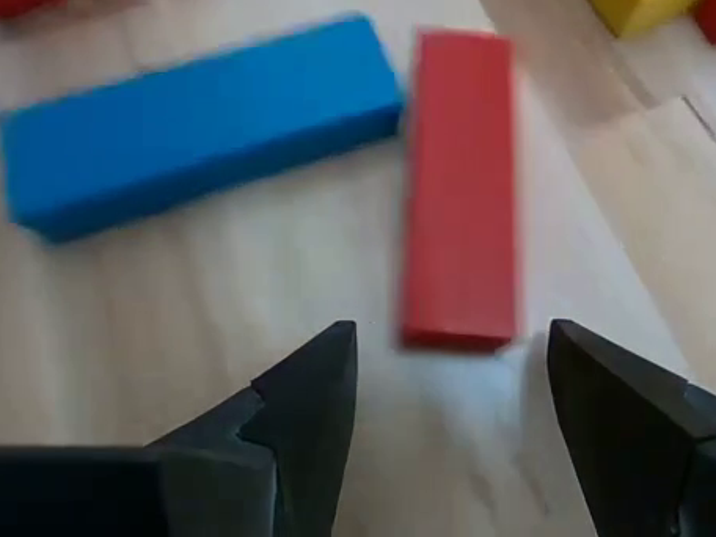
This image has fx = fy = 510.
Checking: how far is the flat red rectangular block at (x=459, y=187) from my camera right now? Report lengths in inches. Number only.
4.5

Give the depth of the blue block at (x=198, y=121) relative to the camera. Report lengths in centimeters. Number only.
11.7

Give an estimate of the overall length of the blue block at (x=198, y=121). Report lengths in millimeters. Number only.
91

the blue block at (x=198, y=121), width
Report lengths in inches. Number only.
1.2

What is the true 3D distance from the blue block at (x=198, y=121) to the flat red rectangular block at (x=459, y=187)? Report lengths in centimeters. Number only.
6.2

